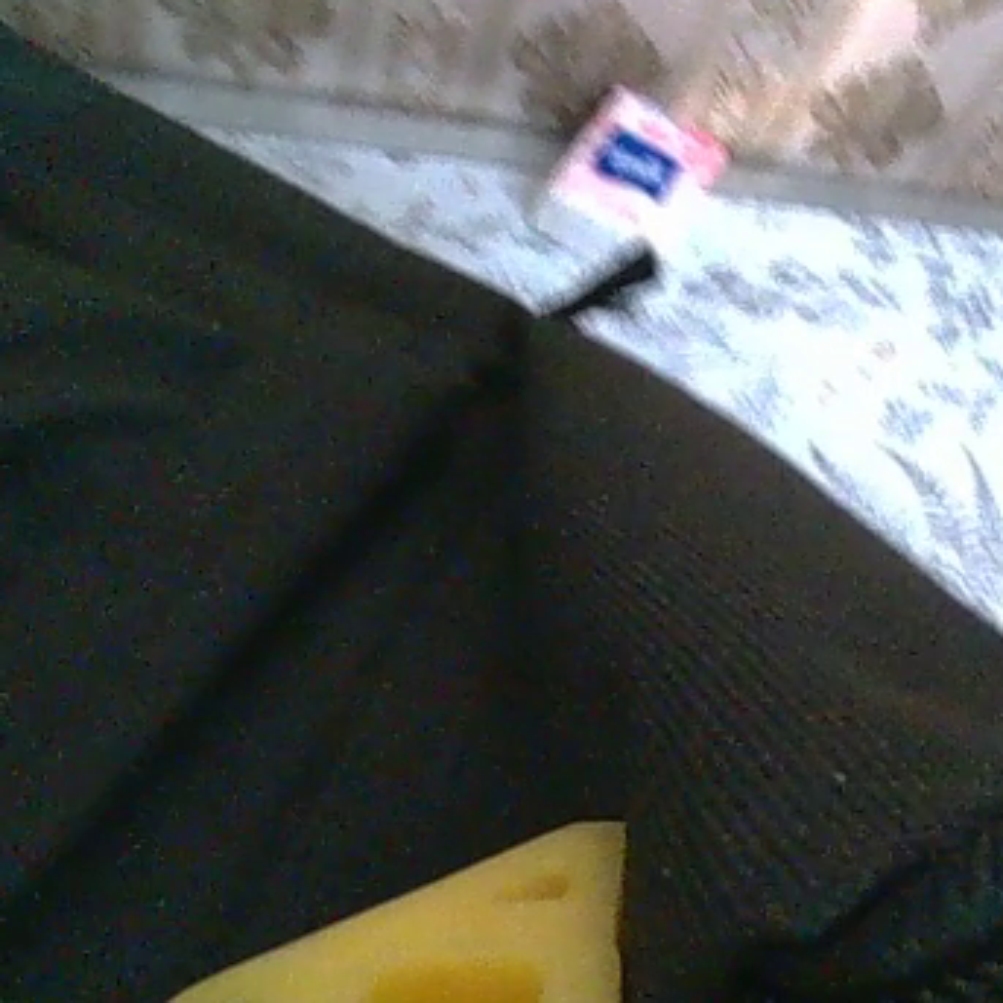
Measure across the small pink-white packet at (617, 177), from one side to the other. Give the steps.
Real size ≈ 5.3 cm
Opposite edges: (569, 150), (683, 216)
Size in the image = √((683 − 569)² + (216 − 150)²) = 132 px
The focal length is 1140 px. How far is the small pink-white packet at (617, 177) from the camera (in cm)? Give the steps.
Depth = focal length × real size ÷ size in the image = 1140 × 5.3 ÷ 132 = 45.8 cm
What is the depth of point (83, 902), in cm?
21.7
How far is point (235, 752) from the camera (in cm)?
24.2
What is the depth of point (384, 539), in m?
0.282
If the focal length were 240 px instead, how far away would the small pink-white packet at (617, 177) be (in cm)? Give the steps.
Depth = focal length × real size ÷ size in the image = 240 × 5.3 ÷ 132 = 9.6 cm
